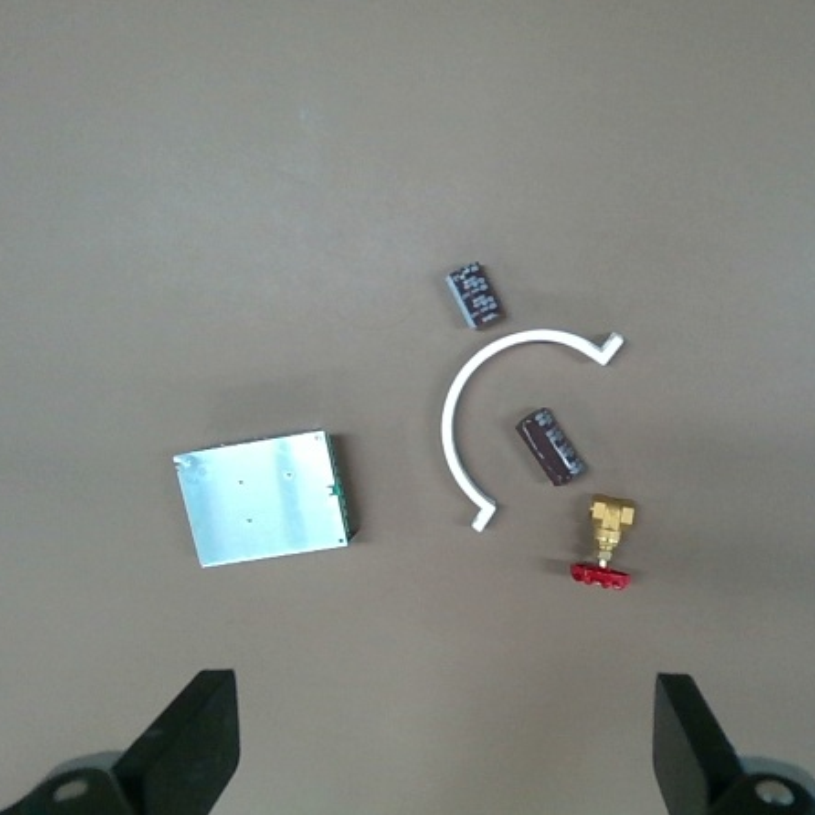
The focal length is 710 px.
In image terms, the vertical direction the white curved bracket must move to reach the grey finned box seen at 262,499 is down.
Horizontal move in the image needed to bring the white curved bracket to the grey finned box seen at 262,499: left.
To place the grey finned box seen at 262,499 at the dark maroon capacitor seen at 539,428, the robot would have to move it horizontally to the right in the image.
